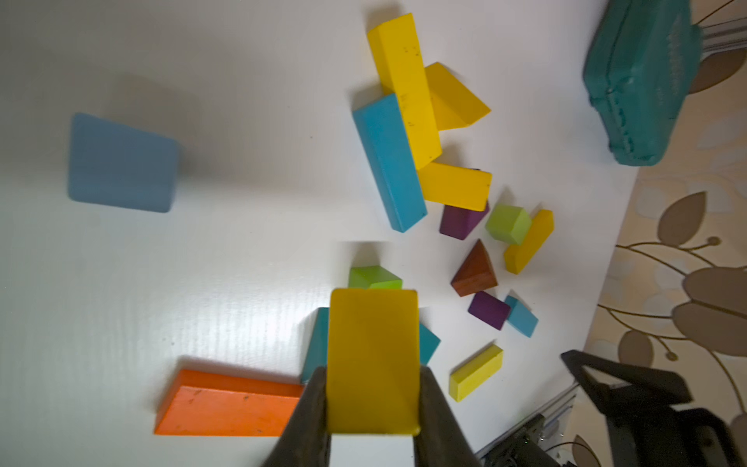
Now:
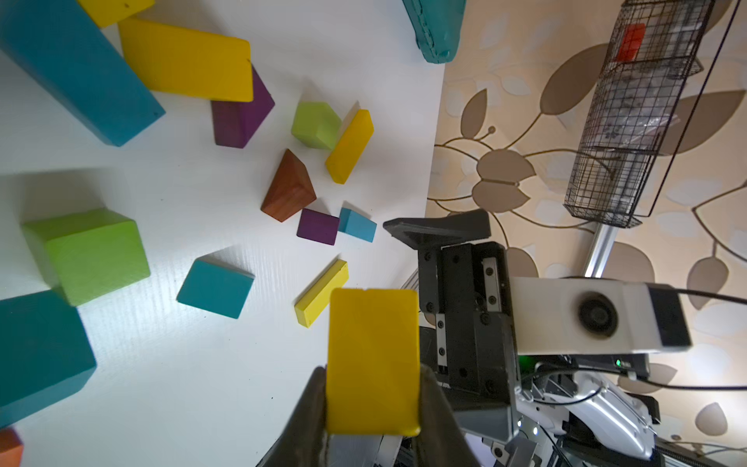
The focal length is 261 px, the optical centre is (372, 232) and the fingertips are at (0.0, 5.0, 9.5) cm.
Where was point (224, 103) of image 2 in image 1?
[458, 208]
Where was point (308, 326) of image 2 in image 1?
[458, 401]
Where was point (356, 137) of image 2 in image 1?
[536, 234]
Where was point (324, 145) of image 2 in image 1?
[513, 241]
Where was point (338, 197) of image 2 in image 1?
[507, 285]
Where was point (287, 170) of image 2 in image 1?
[478, 257]
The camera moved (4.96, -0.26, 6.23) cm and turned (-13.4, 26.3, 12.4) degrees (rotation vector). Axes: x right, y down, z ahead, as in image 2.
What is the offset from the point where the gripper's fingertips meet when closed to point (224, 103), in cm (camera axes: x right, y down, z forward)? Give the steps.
Match in image 1: (458, 208)
Lens distortion: small
Without the rotation = (458, 208) rotated by (13.4, -26.3, -12.4) degrees = (323, 140)
Shift in x = 323 − 224 = 99 px
Pixels from centre = 323 − 372 = -49 px
Depth = (focal length × move right − pixels from centre × move ahead) / shift = (261 × 4.96 − (-49) × 6.23) / 99 = (1294.56 − (-305.27)) / 99 = 1599.83 / 99 = 16.2 cm
Right of the camera ≈ -9.2 cm
Down from the camera ≈ -7.5 cm
Offset = (right, down, depth) − fingertips = (-9.2, -7.5, 16.2) − (0.0, 5.0, 9.5) = (-9.2, -12.5, 6.7) cm
Would closing now pinch that exact spot? no
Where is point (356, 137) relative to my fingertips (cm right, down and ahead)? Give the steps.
Match in image 1: (536, 234)
Lens distortion: small
Without the rotation = (536, 234) rotated by (13.4, -26.3, -12.4) degrees = (393, 156)
Shift in x = 393 − 356 = 37 px
Pixels from centre = 393 − 372 = 21 px
Depth = (focal length × move right − pixels from centre × move ahead) / shift = (261 × 4.96 − 21 × 6.23) / 37 = (1294.56 − 130.83) / 37 = 1163.73 / 37 = 31.5 cm
Right of the camera ≈ -1.9 cm
Down from the camera ≈ -10.6 cm
Offset = (right, down, depth) − fingertips = (-1.9, -10.6, 31.5) − (0.0, 5.0, 9.5) = (-1.9, -15.6, 22.0) cm
Would closing now pinch that exact spot? no
